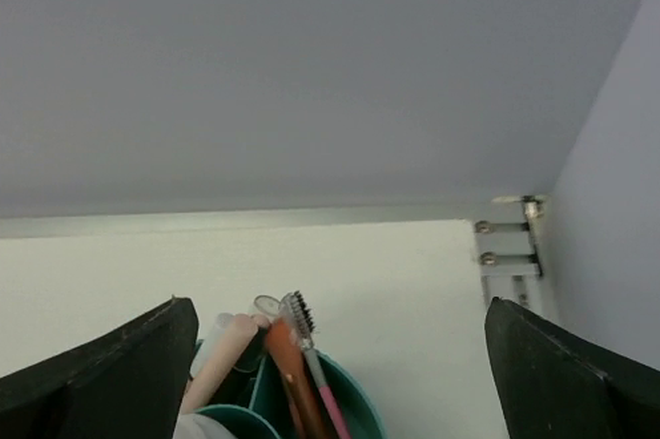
Operator: If you average the pixel positions of the pink brush stick seen at (342, 431) and the pale pink stick seen at (216, 351), is the result to the right or left of the pale pink stick seen at (216, 351)? Format: JSON
Robot: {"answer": "right"}
Operator: A person stands opposite the camera, facing it. Is 'reach right from the pink brush stick seen at (342, 431)' the right advice for getting the pale pink stick seen at (216, 351)? Format: JSON
Robot: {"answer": "yes"}
Operator: To spot the metal bracket seen at (508, 245) near the end of an edge-to-edge sweep of the photo, should the sweep begin at the right or left edge? Format: JSON
Robot: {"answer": "left"}
Operator: If the metal bracket seen at (508, 245) stays put and the orange stick seen at (310, 413) is nudged so they touch, which way is the orange stick seen at (310, 413) nudged, right or left, as the camera sees it? Format: JSON
Robot: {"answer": "right"}
Operator: Leaving out the nearer of the pale pink stick seen at (216, 351) and the metal bracket seen at (508, 245) to the camera, is the pale pink stick seen at (216, 351) the one left? Format: JSON
Robot: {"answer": "no"}
Operator: Considering only the metal bracket seen at (508, 245) and the pink brush stick seen at (342, 431), is the metal bracket seen at (508, 245) in the foreground or the background? Format: JSON
Robot: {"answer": "the background"}
